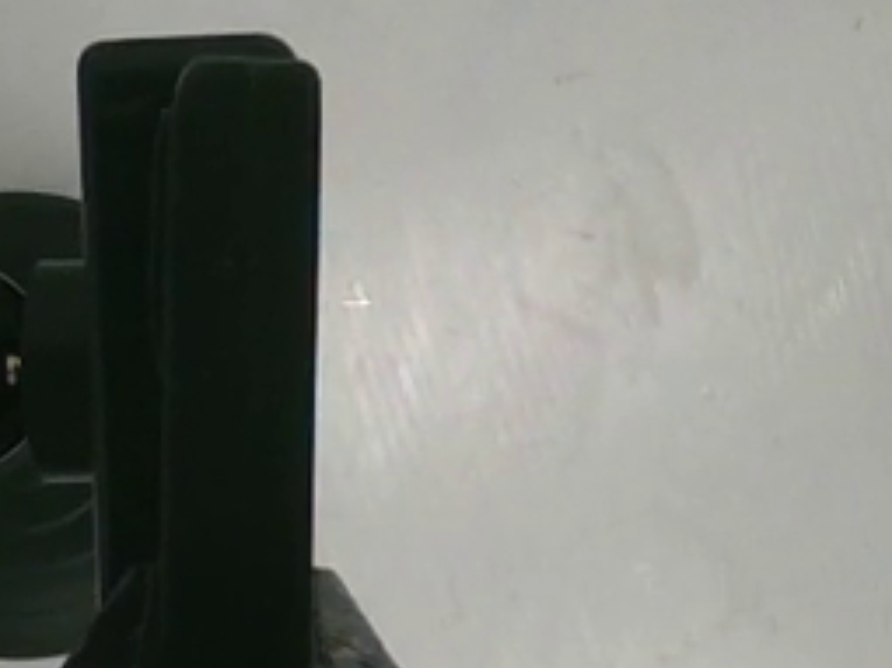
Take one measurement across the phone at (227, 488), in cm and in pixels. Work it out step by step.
Actual size: about 1.2 cm
Opposite edges: (162, 488), (309, 490)
Size in pixels = sqrt((309 - 162)^2 + (490 - 488)^2) = 147 px
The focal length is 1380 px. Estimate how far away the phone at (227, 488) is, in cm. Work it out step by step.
Distance from the camera = focal length * actual size / size in pixels = 1380 * 1.2 / 147 = 11.3 cm
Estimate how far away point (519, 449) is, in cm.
38.1
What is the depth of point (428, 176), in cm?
37.4
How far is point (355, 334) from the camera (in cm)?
37.4
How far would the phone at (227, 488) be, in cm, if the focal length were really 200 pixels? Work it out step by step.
Distance from the camera = focal length * actual size / size in pixels = 200 * 1.2 / 147 = 1.6 cm
